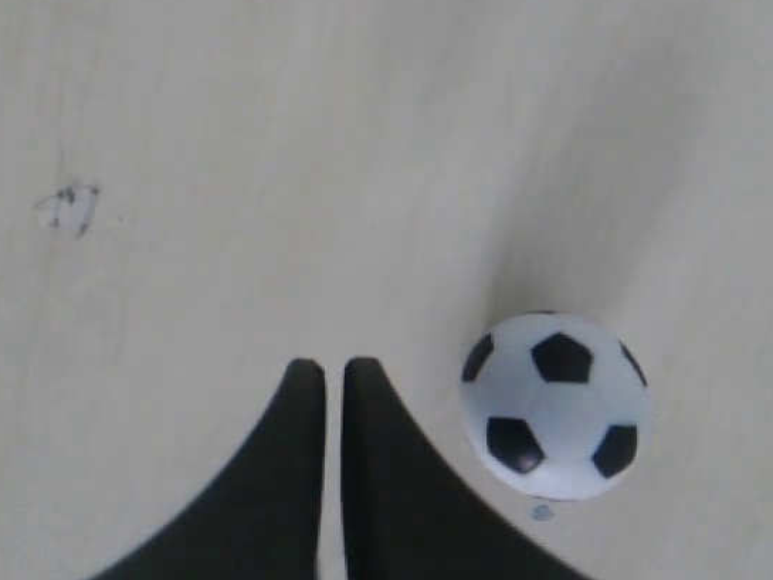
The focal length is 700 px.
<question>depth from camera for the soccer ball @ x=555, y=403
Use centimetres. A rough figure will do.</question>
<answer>Roughly 12cm from the viewpoint.</answer>
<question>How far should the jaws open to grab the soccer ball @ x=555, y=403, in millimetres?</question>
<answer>Best guess: 33mm.</answer>
